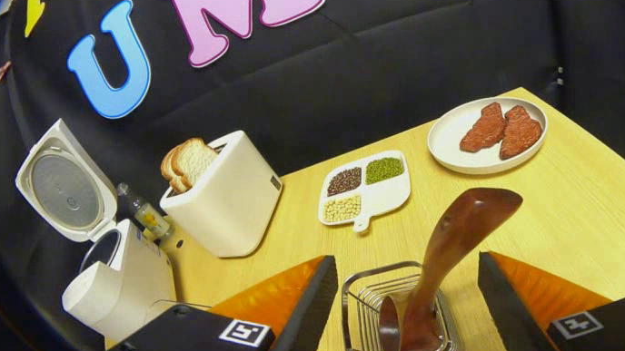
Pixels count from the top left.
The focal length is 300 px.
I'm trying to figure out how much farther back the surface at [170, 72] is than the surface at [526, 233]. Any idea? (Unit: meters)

0.396

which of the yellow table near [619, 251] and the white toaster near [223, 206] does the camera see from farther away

white toaster

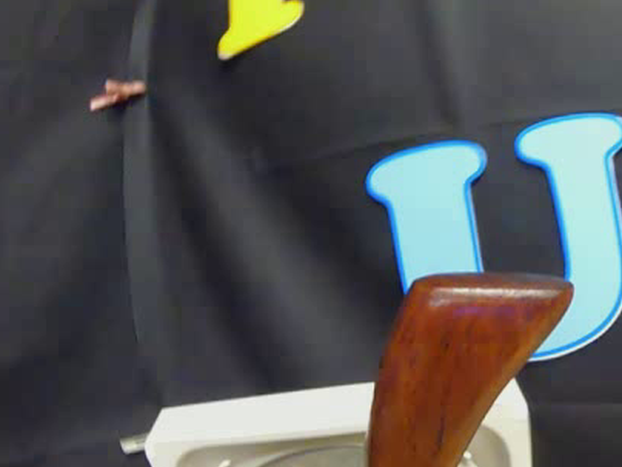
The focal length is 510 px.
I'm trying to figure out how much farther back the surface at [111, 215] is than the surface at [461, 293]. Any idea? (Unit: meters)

0.718

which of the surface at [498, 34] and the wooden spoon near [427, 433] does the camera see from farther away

surface at [498, 34]

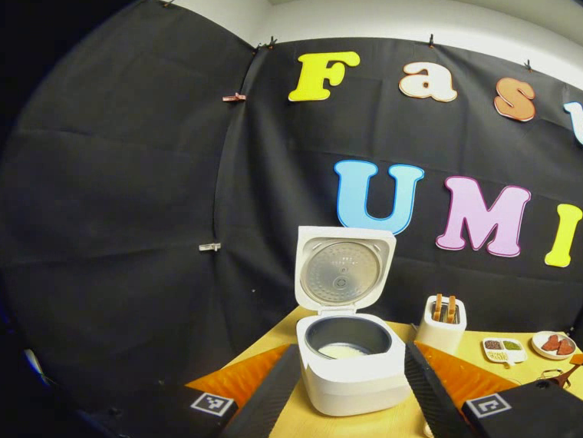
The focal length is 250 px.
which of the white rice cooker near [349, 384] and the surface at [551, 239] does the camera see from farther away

surface at [551, 239]

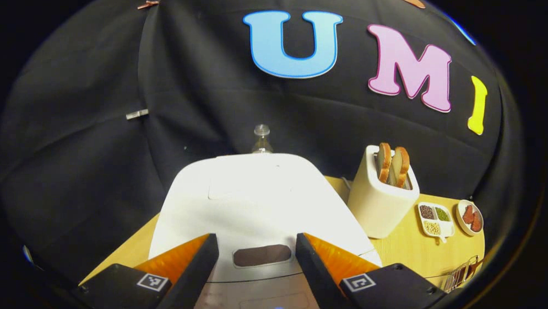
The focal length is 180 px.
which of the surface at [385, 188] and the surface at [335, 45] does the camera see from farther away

surface at [335, 45]

